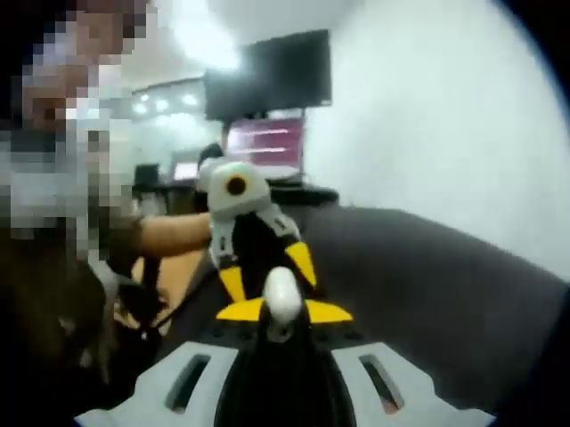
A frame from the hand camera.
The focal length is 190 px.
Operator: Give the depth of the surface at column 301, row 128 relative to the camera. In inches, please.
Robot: ~27.3 in
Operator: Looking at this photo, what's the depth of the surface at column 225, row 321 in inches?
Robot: ~3.0 in
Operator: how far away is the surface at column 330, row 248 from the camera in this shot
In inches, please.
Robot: ~11.4 in
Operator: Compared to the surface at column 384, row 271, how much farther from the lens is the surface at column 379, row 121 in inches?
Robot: ~23.8 in
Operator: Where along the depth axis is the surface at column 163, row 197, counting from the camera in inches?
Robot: ~80.7 in
